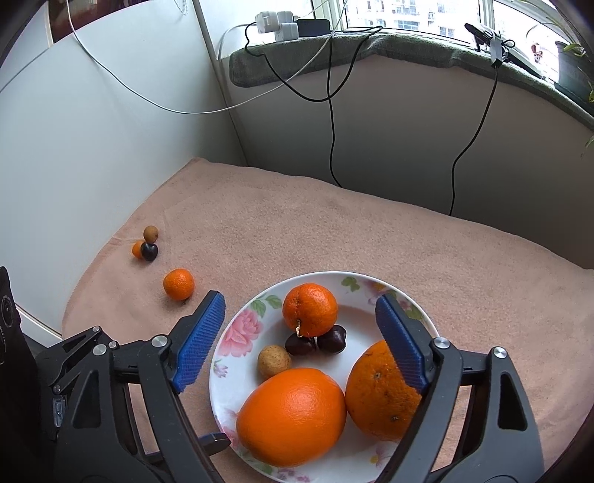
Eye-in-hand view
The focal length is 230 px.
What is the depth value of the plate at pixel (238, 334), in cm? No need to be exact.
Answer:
17 cm
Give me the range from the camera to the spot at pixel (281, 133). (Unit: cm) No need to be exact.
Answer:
45 cm
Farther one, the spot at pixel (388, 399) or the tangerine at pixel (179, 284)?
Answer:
The tangerine at pixel (179, 284)
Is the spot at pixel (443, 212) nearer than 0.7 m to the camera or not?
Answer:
Yes
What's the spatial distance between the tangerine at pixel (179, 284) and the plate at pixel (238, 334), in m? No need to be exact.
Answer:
0.10 m
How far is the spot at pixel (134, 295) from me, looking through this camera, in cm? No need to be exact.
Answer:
24 cm
